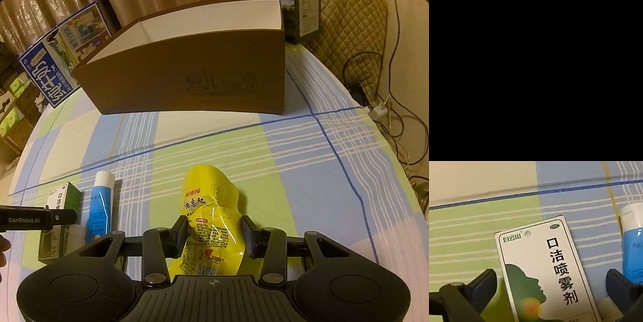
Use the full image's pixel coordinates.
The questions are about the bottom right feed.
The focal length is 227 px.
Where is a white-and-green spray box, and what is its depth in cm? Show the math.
Position in the image: (548, 275)
Endpoints: (508, 296), (585, 276)
Apparent span = √((585 − 508)² + (296 − 276)²) = 80 px
Physical span ≈ 5.5 cm
Distance = focal length × physical span ÷ apparent span = 227 × 5.5 ÷ 80 = 15.6 cm
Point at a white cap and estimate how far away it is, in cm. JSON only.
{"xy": [637, 216], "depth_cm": 17.9}
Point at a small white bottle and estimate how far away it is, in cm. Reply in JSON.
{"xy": [607, 311], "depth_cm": 17.1}
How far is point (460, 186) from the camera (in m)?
0.216
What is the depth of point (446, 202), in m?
0.209
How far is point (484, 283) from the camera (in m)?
0.124
